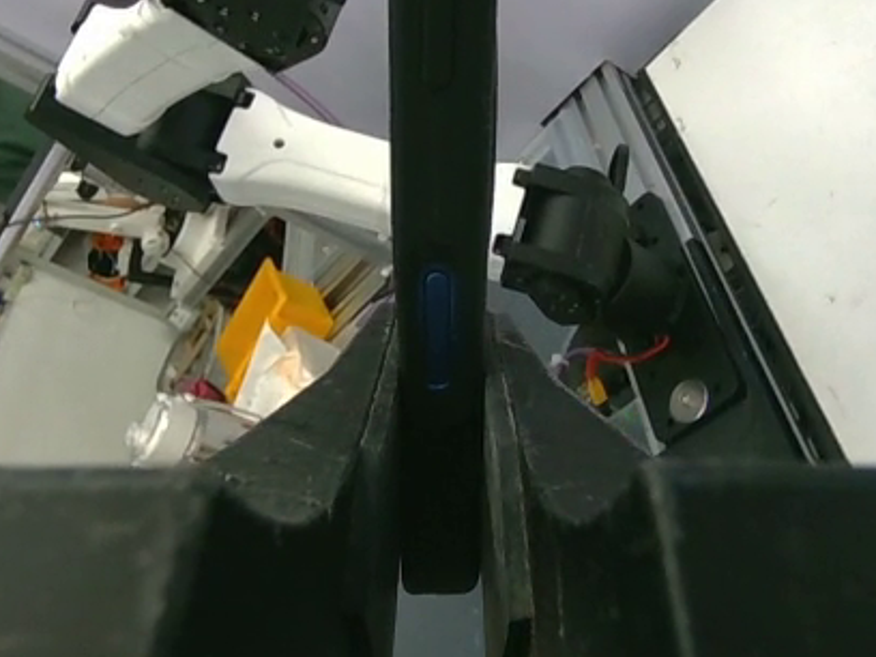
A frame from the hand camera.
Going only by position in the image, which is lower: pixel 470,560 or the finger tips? pixel 470,560
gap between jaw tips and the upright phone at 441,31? 2.7 inches
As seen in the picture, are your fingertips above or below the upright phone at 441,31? below
